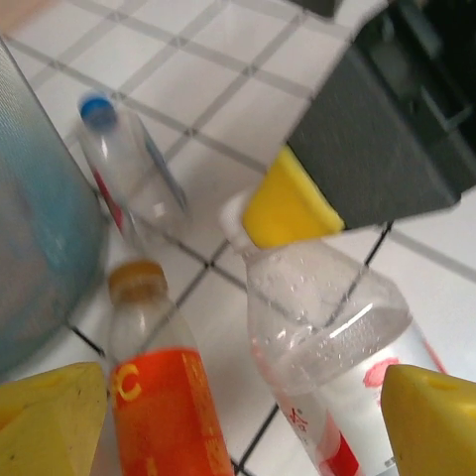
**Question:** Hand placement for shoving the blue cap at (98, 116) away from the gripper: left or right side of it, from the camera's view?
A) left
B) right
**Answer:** B

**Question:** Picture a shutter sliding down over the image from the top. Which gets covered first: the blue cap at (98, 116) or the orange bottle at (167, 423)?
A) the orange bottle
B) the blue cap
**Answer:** B

